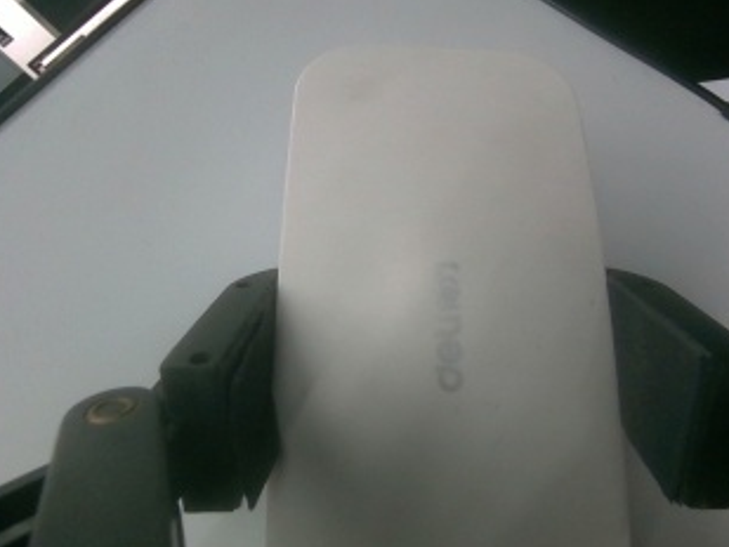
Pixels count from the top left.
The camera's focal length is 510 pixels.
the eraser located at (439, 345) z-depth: 0.087 metres
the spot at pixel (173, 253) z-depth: 0.132 metres
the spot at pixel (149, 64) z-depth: 0.145 metres
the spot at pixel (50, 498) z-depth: 0.053 metres
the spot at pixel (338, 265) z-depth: 0.092 metres
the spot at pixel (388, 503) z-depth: 0.080 metres
